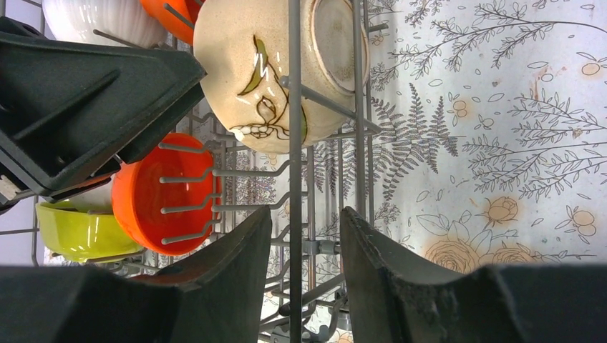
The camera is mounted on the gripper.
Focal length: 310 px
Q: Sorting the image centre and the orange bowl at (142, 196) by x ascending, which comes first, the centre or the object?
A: The object
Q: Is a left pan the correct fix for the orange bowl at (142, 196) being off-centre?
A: Yes
